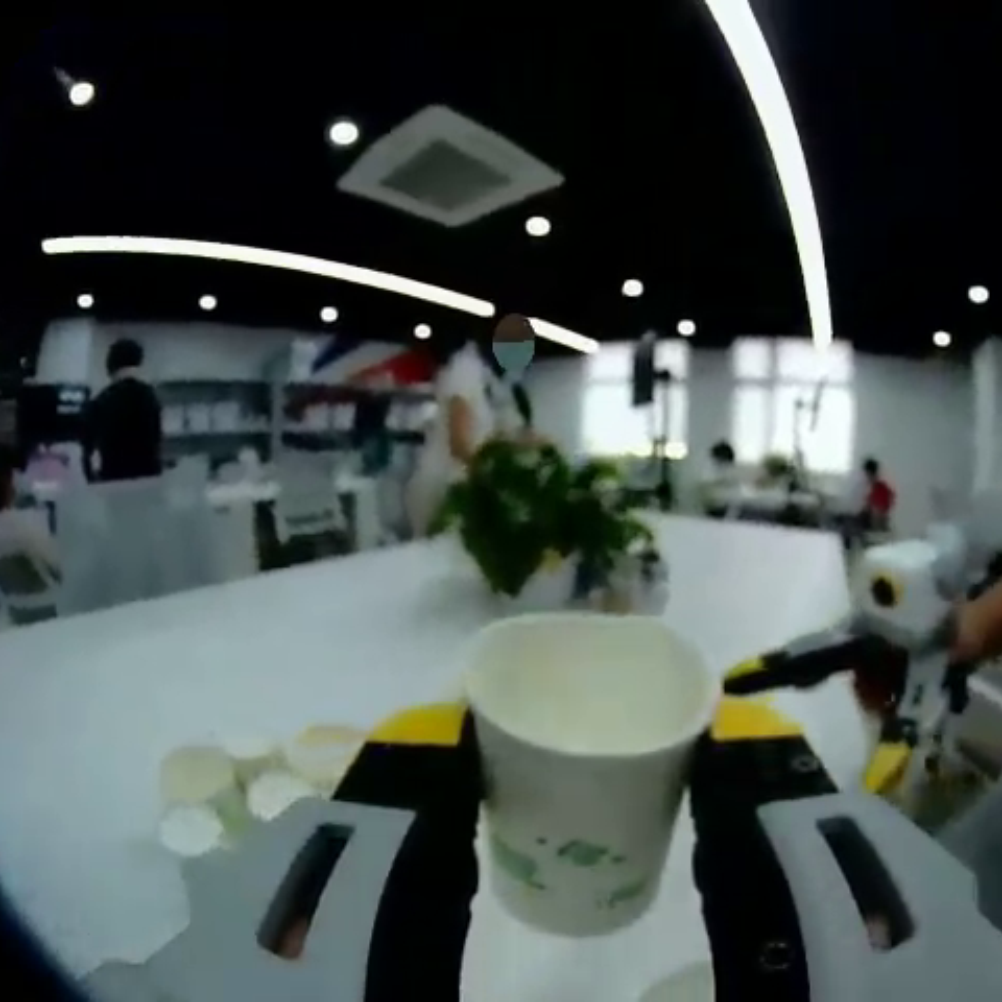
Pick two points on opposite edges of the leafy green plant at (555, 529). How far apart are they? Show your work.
Real size: about 31.1 cm
Endpoints: (478, 452), (601, 574)
Size in pixels = sqrt((601 - 478)^2 + (574 - 452)^2) = 173 px
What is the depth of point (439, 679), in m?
0.55
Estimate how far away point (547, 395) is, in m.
6.50
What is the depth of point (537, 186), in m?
1.95
